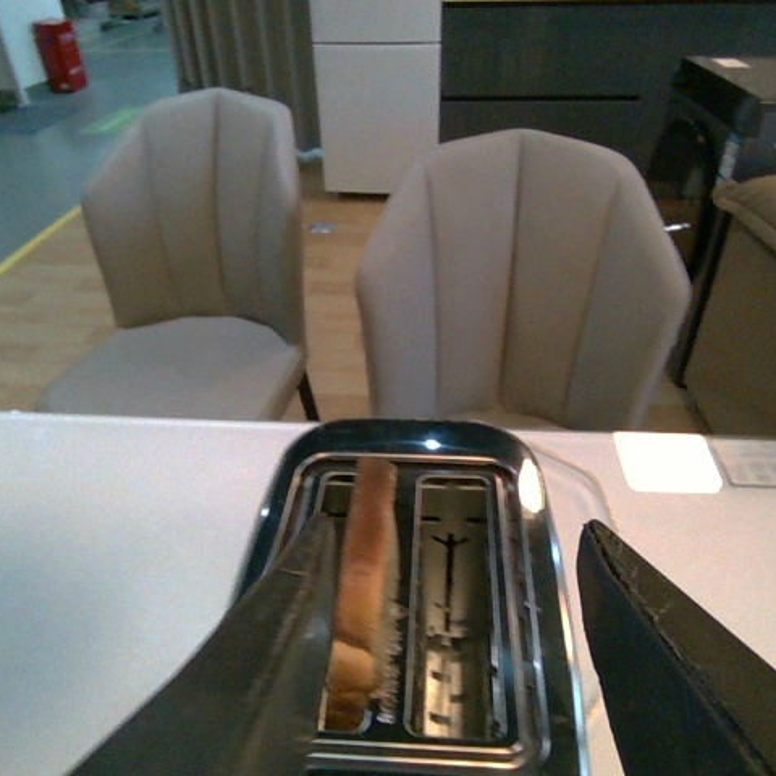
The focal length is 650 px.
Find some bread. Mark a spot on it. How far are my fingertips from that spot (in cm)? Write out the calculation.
Where the fingertips would meet: pixel (453, 540), depth ~ 10.0 cm
Bread: pixel (367, 569), depth ~ 26.7 cm
Ahead = object depth - fingertip depth = 26.7 - 10.0 = 16.7 cm
Right of the fingertips ~ -2.3 cm
Down from the fingertips ~ 5.0 cm
Straight-line distance = sqrt(ahead**2 + right**2 + down**2) = sqrt(16.7**2 + (-2.3)**2 + 5.0**2) = 17.6 cm
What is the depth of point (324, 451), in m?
0.370
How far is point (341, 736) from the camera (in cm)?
24.3
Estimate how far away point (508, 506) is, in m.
0.341
